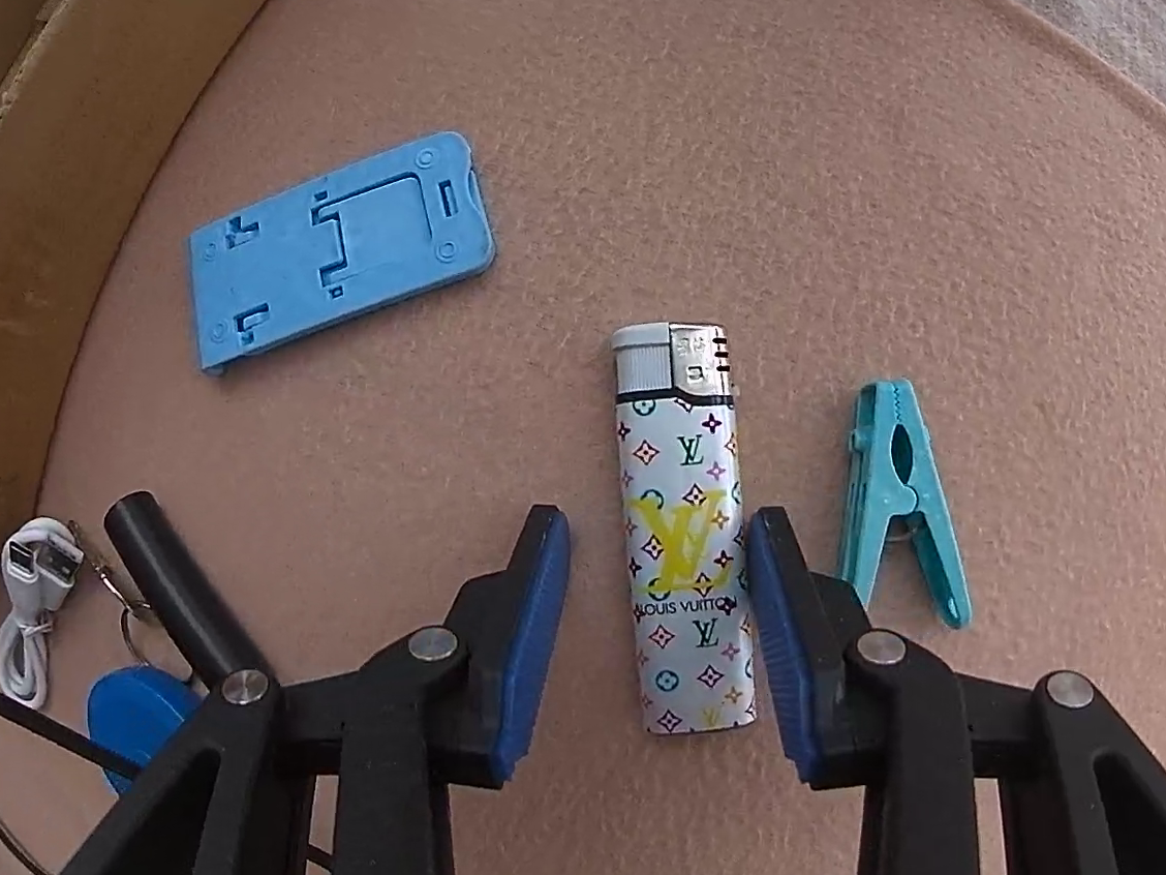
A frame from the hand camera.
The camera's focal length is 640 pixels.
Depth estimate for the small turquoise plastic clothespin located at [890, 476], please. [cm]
12.0 cm

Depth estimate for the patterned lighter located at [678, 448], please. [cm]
12.1 cm

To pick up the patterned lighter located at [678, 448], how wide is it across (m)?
0.023 m

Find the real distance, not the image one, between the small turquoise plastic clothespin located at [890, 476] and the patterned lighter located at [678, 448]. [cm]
4.3 cm

